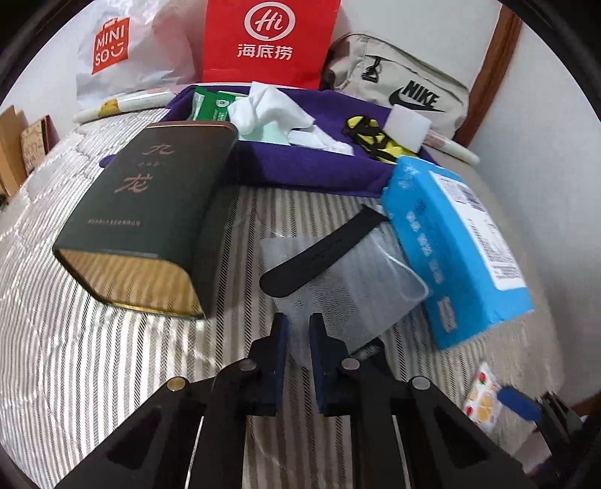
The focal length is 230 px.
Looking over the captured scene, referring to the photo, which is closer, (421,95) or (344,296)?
(344,296)

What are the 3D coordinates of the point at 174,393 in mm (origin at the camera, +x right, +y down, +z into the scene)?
(-41, 44, 60)

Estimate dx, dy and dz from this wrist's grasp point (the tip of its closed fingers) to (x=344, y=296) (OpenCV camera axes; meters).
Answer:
(0.032, -0.012, 0.018)

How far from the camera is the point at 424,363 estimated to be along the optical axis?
13.1 centimetres

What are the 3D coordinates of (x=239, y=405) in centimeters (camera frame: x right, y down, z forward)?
(-1.8, 4.5, 6.0)

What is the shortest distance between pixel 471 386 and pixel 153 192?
0.244m

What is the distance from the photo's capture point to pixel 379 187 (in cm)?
20.4

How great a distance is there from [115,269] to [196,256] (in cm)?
3.9

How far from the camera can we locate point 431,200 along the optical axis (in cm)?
14.2

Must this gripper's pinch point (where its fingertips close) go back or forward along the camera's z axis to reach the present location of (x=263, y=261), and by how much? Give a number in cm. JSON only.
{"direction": "forward", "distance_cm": 2.1}

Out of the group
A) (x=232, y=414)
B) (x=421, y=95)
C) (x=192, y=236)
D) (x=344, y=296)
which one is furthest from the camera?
(x=421, y=95)

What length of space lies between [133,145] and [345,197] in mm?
182

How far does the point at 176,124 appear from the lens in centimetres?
12.5

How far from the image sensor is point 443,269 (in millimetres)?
134

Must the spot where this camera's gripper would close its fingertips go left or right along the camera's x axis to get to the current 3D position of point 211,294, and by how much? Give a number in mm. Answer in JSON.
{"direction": "left", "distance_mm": 50}

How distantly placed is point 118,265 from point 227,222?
0.302 ft

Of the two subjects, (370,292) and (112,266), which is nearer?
(112,266)

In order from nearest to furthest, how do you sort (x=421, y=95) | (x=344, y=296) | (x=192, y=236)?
(x=192, y=236) < (x=344, y=296) < (x=421, y=95)

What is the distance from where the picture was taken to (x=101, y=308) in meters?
0.106

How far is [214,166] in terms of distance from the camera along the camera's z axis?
0.106 m

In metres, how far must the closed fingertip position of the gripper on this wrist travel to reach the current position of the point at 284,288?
0.023

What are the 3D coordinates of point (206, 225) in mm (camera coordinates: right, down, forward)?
(-39, -16, 94)

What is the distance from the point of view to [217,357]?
112 mm

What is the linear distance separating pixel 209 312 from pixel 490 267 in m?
0.177

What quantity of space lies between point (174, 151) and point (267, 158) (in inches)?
3.18

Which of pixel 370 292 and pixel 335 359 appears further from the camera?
pixel 370 292

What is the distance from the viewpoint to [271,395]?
0.067 metres
